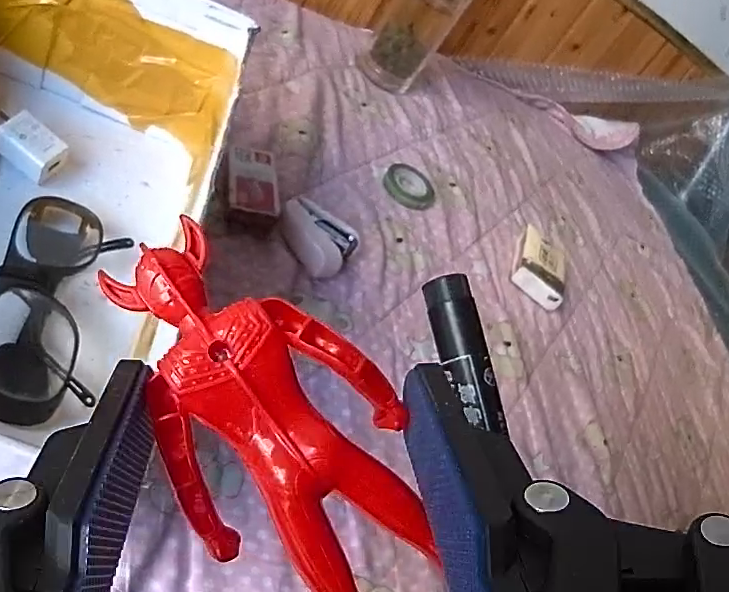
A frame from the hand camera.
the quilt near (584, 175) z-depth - 33 inches.
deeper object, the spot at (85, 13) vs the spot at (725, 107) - The spot at (725, 107).
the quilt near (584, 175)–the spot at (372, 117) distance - 15 inches.
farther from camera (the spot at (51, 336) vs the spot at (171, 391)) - The spot at (51, 336).
